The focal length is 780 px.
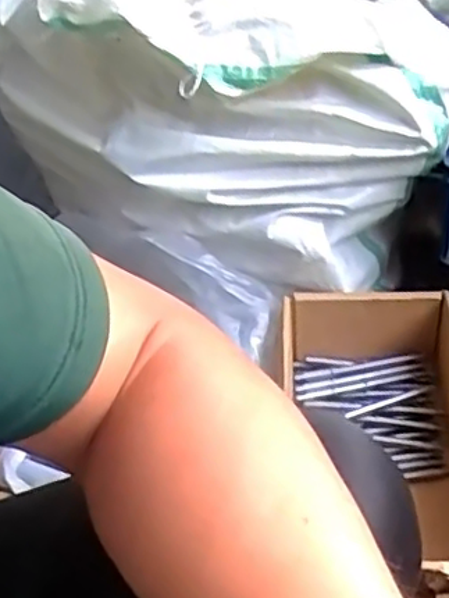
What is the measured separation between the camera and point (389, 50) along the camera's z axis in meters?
0.814

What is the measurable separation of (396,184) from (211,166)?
0.214 metres

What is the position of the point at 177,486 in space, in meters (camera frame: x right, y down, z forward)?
(-0.019, 0.076, 0.320)

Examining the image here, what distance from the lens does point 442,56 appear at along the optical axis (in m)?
0.829

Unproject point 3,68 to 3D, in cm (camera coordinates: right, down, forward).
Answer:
(-26.9, -28.1, 96.3)

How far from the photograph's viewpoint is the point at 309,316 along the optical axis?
37.34 inches

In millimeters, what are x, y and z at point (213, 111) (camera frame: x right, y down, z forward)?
(-12, -216, 895)

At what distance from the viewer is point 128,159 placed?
86.3cm

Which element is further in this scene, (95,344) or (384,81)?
(384,81)

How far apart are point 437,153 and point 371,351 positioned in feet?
0.833

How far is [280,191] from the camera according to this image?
87.0cm

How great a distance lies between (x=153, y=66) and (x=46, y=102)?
5.96 inches

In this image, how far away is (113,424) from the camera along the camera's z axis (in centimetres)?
34.9

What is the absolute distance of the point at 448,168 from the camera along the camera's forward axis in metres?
0.855

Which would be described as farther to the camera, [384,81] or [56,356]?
[384,81]

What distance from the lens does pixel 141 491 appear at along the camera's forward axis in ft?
1.099

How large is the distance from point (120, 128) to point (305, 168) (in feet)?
0.683

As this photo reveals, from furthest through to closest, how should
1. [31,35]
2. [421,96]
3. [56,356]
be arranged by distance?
[31,35] → [421,96] → [56,356]

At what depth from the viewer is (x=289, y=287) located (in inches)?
37.22

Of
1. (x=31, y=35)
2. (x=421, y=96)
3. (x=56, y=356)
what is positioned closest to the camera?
(x=56, y=356)

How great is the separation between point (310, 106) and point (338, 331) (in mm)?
277

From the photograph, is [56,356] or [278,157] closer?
[56,356]

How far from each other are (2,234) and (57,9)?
529 mm
